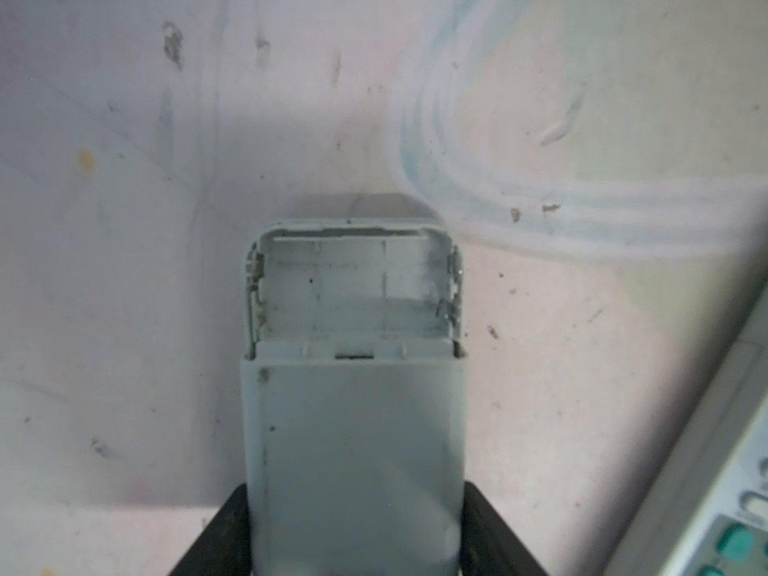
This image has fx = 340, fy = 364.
Input: How far am I from the white remote control at pixel column 743, row 509, measured at the fingertips?
Output: 10.0 cm
